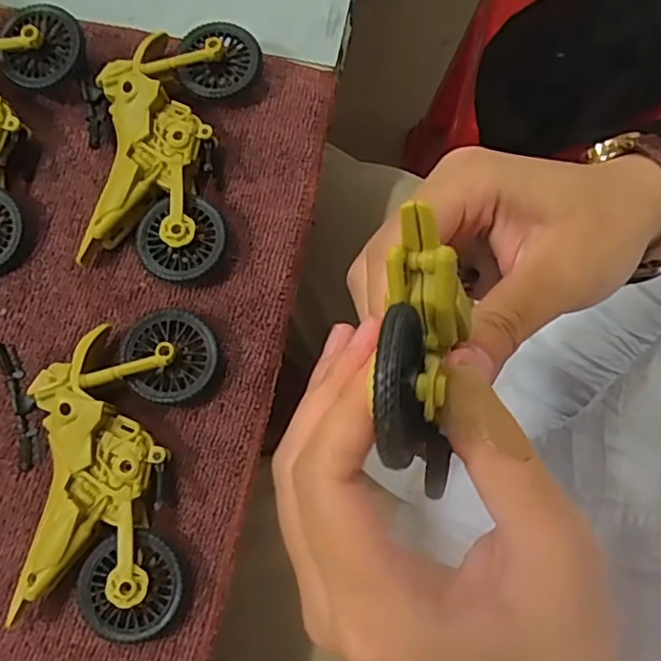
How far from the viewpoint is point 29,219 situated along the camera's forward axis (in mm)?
259

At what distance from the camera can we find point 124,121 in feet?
0.837

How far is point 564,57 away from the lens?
595mm

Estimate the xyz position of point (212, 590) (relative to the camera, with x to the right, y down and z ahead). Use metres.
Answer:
(-0.043, 0.096, 0.225)

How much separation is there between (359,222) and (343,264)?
36 mm

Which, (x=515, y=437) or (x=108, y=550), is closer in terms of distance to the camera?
(x=515, y=437)

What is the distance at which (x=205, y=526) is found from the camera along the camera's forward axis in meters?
0.230

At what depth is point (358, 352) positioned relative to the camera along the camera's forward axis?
16.3 cm

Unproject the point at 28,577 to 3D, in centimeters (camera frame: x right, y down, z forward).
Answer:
(-10.3, 8.5, 20.9)

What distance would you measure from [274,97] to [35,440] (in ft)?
0.577

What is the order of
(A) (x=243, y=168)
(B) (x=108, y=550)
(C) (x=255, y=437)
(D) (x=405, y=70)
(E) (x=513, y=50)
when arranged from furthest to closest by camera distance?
(D) (x=405, y=70)
(E) (x=513, y=50)
(A) (x=243, y=168)
(C) (x=255, y=437)
(B) (x=108, y=550)

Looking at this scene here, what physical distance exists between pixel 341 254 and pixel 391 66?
3.037ft

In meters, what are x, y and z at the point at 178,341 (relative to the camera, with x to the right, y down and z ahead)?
(-0.059, 0.004, 0.239)

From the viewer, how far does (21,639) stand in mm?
219

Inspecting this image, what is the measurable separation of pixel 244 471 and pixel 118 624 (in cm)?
6.7

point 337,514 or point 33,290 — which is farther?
point 33,290

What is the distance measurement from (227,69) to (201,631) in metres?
0.229

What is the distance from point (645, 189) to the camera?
21.1 centimetres

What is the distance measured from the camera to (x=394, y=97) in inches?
51.29

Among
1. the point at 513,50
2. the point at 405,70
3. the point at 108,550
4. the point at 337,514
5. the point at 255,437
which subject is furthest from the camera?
the point at 405,70

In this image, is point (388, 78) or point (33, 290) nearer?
point (33, 290)

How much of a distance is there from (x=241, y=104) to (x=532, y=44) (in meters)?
0.442

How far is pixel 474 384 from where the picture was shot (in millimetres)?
148
